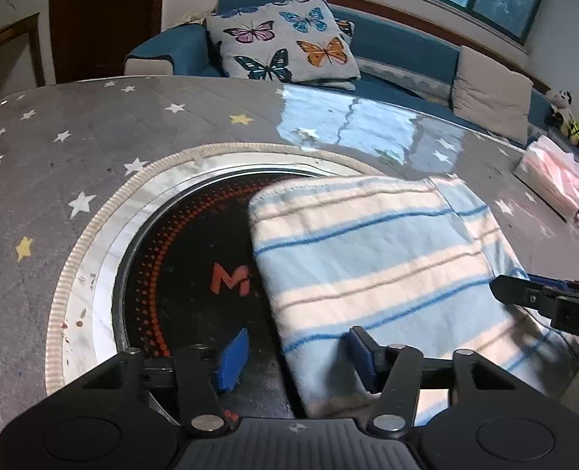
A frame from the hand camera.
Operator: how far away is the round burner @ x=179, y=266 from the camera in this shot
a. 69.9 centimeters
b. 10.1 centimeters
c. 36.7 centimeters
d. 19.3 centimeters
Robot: d. 19.3 centimeters
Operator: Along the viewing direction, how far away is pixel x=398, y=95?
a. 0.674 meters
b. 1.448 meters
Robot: b. 1.448 meters
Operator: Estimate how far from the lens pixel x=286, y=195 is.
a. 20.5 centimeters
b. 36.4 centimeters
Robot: a. 20.5 centimeters
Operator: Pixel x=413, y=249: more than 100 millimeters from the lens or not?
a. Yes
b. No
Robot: a. Yes
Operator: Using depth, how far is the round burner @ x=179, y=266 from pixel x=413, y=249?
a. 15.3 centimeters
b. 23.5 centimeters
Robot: a. 15.3 centimeters
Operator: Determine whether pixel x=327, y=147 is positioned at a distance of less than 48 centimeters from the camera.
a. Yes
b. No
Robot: a. Yes
